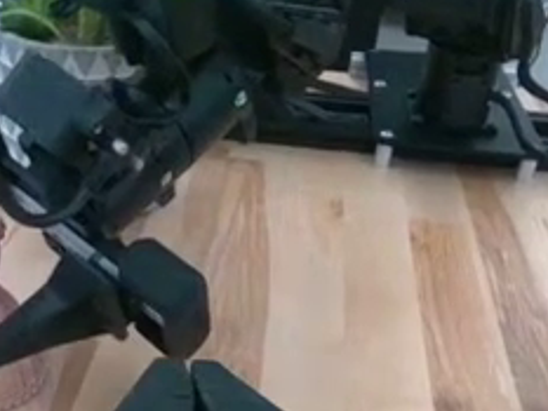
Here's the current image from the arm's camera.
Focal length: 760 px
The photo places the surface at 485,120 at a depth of 656 millimetres.
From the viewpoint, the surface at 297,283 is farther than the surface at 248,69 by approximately 73 millimetres.
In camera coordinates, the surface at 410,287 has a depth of 493 millimetres.
